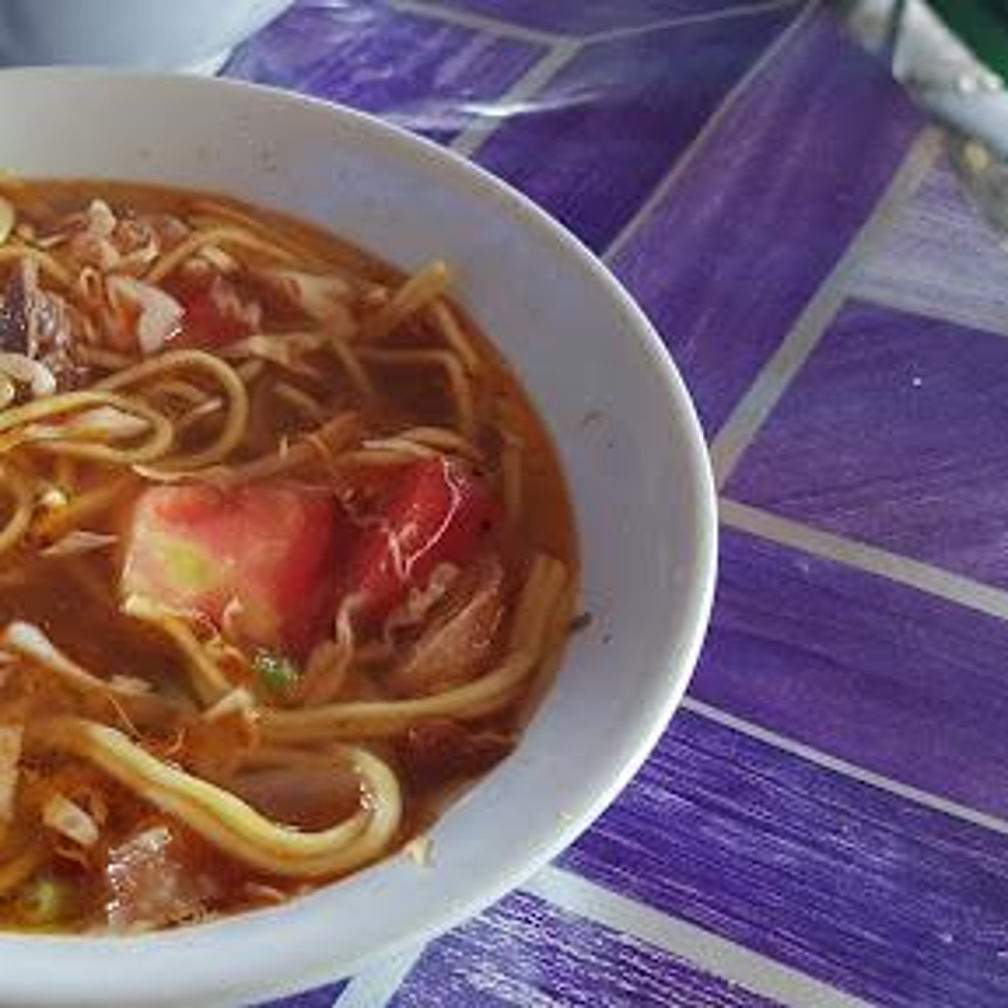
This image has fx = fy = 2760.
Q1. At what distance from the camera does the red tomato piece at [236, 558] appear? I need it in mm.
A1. 398 millimetres.

